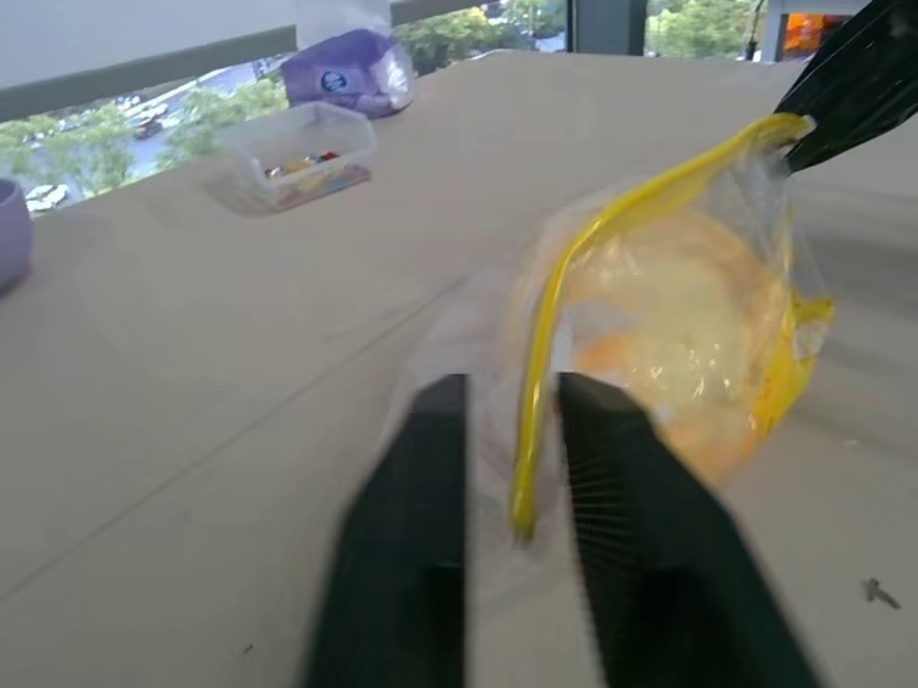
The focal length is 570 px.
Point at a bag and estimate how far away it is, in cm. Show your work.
Location: (352, 63)
Edge pixels: (291, 58), (409, 58)
Size in the image = 409 − 291 = 118 px
True size ≈ 11.2 cm
Depth = focal length × true size ÷ size in the image = 570 × 11.2 ÷ 118 = 54.1 cm
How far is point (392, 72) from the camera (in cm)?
54.0
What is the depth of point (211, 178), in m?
0.46
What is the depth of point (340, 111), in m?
0.43
